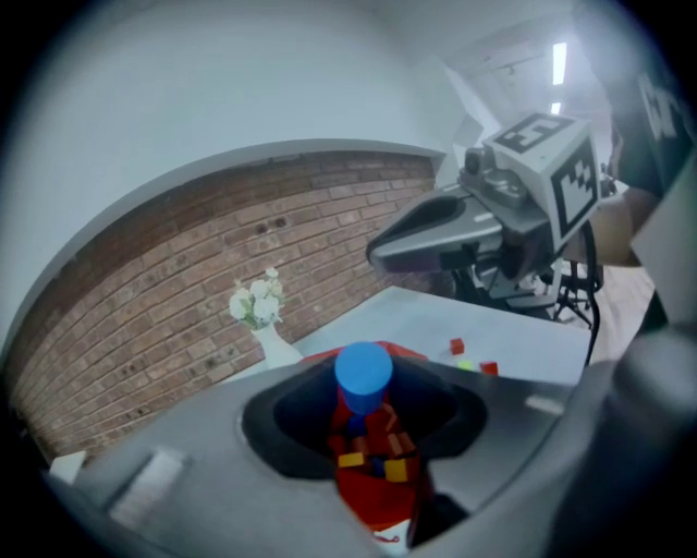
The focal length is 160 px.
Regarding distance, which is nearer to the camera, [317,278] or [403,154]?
[317,278]

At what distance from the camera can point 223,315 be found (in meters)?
0.475

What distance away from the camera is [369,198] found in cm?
74.0

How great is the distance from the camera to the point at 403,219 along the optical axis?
142 mm

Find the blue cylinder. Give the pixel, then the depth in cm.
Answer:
(363,371), 8.7 cm

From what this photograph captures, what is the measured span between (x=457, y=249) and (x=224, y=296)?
2.104ft

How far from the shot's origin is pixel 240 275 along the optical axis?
1.628 feet

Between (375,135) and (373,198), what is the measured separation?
0.932ft

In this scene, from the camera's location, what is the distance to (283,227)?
557 millimetres

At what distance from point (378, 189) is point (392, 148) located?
0.724 feet

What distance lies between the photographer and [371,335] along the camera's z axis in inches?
21.36

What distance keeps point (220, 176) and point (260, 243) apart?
28.0 centimetres

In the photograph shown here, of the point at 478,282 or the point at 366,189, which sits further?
the point at 478,282

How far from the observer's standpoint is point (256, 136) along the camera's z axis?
0.348 metres

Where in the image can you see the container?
(376, 484)

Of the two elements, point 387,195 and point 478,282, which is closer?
point 387,195

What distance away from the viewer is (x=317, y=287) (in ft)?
2.140

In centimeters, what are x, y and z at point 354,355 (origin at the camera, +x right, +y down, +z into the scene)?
(0.0, 4.8, 9.4)

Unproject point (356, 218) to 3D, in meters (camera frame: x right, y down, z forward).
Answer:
(0.008, -0.264, 0.714)
